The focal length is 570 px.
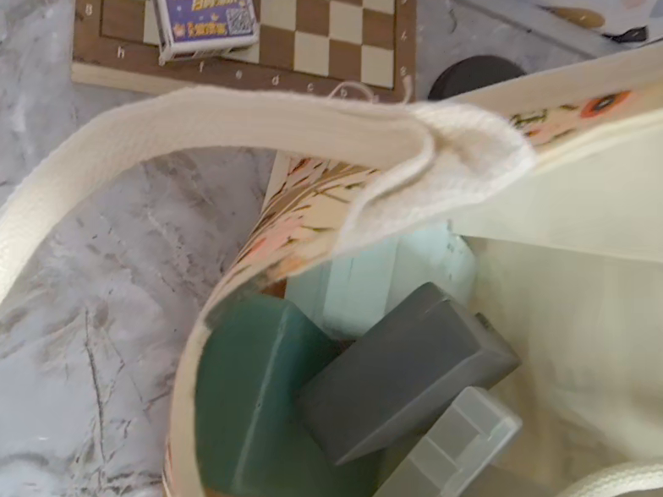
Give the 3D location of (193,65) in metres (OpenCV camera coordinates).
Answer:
(-0.089, -0.107, 0.349)

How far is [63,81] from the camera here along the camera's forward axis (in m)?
0.335

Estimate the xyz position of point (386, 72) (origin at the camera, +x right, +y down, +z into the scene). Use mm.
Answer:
(33, -114, 413)

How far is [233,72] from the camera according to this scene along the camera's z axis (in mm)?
360

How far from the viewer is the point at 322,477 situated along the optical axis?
0.841ft

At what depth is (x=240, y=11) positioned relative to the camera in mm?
346

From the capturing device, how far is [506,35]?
51.5 cm

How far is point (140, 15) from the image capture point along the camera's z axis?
33.4cm

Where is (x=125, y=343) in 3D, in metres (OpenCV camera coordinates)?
(-0.132, 0.057, 0.340)

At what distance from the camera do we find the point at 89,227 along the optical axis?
0.335 meters

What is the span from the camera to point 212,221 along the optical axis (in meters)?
0.375

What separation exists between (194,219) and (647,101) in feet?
0.928

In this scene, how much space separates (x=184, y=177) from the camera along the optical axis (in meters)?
0.368
